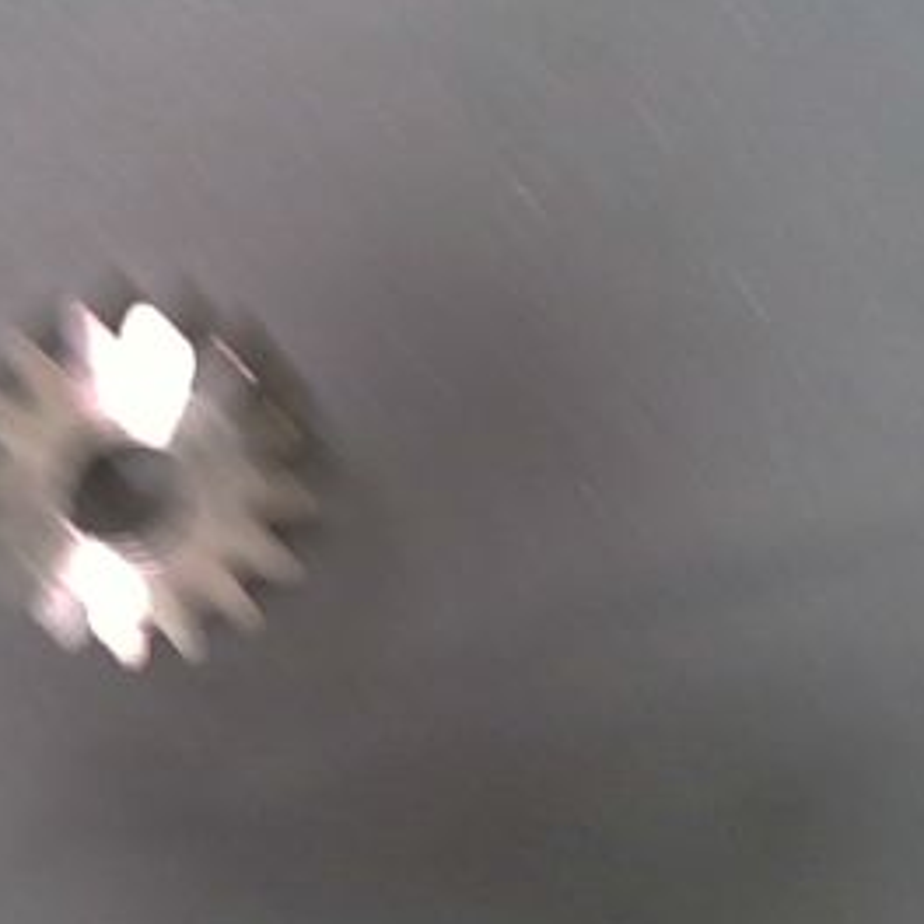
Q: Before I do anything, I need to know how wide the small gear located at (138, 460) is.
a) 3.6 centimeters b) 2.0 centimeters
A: a
